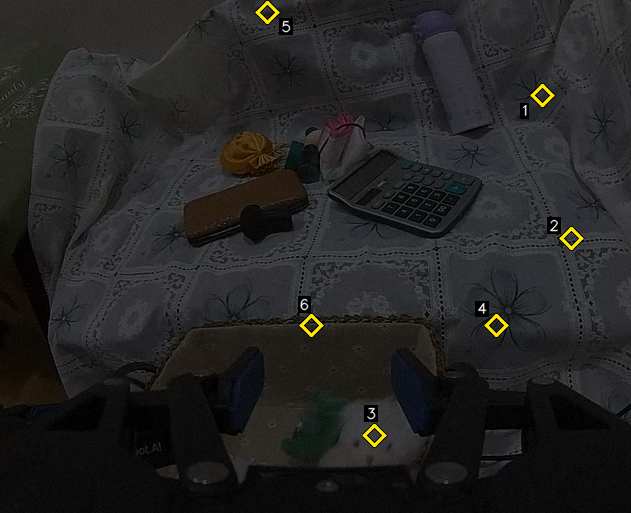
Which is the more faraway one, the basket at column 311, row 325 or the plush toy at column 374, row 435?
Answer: I'd go with the basket.
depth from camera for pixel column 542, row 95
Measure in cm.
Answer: It's about 47.1 cm away.
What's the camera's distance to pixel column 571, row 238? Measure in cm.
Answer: Depth: 32.5 cm.
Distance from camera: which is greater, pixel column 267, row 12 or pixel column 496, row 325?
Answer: It would be pixel column 267, row 12.
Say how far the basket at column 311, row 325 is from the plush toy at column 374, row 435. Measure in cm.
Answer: About 12.1 cm.
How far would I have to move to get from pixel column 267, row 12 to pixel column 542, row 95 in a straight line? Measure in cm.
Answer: About 43.2 cm apart.
